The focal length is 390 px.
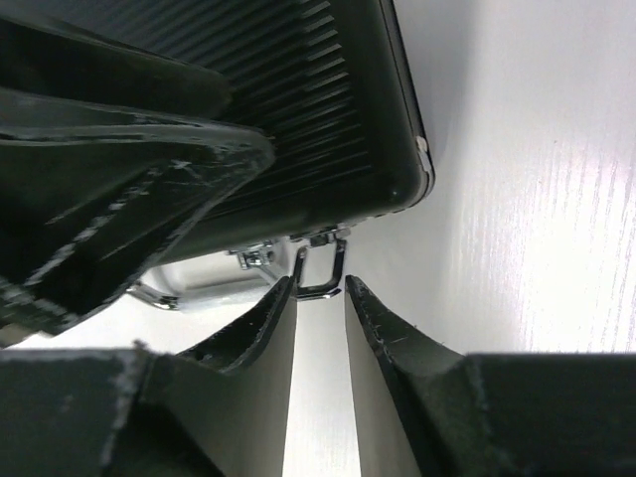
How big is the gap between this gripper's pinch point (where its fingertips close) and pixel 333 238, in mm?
26

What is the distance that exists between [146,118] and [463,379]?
101 mm

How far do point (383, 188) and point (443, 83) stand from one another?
7.5 centimetres

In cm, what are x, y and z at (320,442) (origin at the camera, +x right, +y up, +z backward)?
(-0.1, -12.7, -24.3)

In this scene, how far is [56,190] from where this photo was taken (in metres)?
0.10

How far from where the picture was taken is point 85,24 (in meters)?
0.18

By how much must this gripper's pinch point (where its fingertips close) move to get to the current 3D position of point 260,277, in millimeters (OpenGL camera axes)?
(-35, -5, -81)

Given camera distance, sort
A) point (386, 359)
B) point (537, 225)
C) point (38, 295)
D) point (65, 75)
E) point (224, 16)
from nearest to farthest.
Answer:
1. point (386, 359)
2. point (38, 295)
3. point (65, 75)
4. point (224, 16)
5. point (537, 225)

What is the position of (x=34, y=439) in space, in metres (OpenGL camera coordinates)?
(-0.023, -0.016, -0.030)

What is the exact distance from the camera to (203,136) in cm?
11.1

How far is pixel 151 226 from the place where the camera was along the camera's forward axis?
0.12m

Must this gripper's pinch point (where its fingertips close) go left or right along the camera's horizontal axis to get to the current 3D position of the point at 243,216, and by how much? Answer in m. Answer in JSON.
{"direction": "left", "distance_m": 0.032}

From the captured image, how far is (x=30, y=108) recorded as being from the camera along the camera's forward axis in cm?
8.3

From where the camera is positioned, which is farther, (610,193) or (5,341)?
(610,193)

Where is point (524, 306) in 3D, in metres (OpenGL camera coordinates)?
(0.095, -0.031, -0.181)

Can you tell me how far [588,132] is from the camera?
0.16 metres

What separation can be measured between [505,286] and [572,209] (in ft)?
0.15

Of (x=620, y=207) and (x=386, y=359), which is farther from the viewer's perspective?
(x=620, y=207)

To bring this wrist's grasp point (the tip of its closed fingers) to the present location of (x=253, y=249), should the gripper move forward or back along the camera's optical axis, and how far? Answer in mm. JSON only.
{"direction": "forward", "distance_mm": 54}

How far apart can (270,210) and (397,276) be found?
3.22 inches

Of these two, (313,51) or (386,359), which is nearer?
(386,359)

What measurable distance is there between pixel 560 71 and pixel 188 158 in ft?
0.50

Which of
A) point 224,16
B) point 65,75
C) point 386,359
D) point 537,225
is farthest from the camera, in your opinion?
point 537,225

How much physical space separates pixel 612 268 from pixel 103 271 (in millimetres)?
197

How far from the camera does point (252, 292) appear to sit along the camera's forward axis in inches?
9.30

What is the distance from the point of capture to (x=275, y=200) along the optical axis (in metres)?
0.16

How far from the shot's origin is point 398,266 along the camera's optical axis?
0.664 feet
